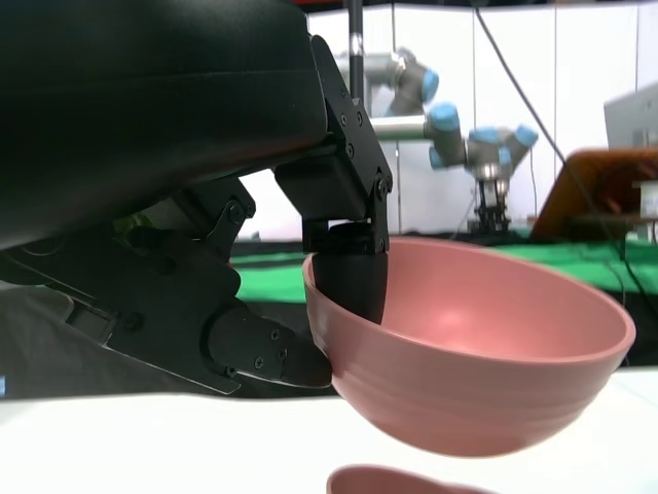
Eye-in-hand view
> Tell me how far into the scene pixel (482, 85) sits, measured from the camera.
73.8 in
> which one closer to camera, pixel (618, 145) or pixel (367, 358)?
pixel (367, 358)
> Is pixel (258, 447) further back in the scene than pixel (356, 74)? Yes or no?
no
